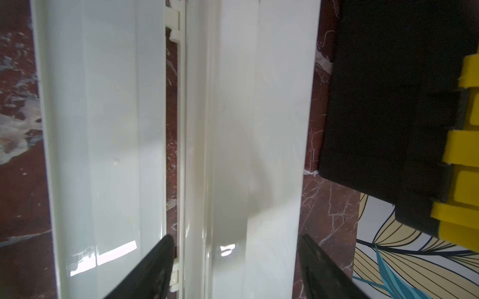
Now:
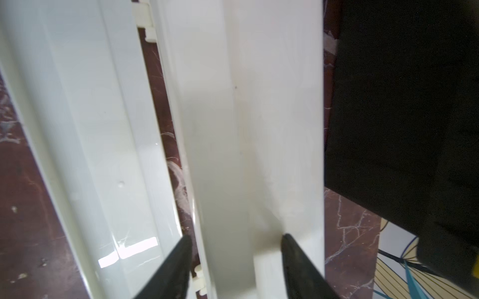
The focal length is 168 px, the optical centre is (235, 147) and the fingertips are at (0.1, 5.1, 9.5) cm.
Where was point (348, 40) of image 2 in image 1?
[340, 64]
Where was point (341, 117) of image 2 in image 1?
[334, 122]
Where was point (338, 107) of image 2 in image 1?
[332, 113]
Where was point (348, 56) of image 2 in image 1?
[340, 75]
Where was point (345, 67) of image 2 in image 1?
[338, 84]
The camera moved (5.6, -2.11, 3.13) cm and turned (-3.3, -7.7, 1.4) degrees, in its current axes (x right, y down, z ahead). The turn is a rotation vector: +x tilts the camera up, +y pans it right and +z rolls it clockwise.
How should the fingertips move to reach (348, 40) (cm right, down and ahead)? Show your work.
Same point in image 1: (340, 64)
Lens distortion: small
With the camera's turn undone = (340, 64) rotated by (3.3, 7.7, -1.4) degrees = (376, 39)
Parallax in x = 376 - 348 = 28 px
Pixels from centre = 376 - 235 = 141 px
Depth = (focal length * move right - pixels from centre * move ahead) / parallax = (168 * 5.6 - 141 * 3.13) / 28 = (940.8 - 441.33) / 28 = 499.47 / 28 = 17.8 cm
Right of the camera ~ 12.0 cm
Down from the camera ~ -10.5 cm
Offset = (right, down, depth) - fingertips = (12.0, -10.5, 17.8) - (0.1, 5.1, 9.5) = (11.9, -15.6, 8.3) cm
If I closed now, would that point be between the fingertips? no
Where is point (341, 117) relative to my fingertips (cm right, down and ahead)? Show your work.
Same point in image 1: (334, 122)
Lens distortion: small
With the camera's turn undone = (334, 122) rotated by (3.3, 7.7, -1.4) degrees = (368, 106)
Parallax in x = 368 - 341 = 27 px
Pixels from centre = 368 - 235 = 133 px
Depth = (focal length * move right - pixels from centre * move ahead) / parallax = (168 * 5.6 - 133 * 3.13) / 27 = (940.8 - 416.29) / 27 = 524.51 / 27 = 19.4 cm
Right of the camera ~ 12.2 cm
Down from the camera ~ -3.2 cm
Offset = (right, down, depth) - fingertips = (12.2, -3.2, 19.4) - (0.1, 5.1, 9.5) = (12.1, -8.3, 9.9) cm
If I closed now, would that point be between the fingertips? no
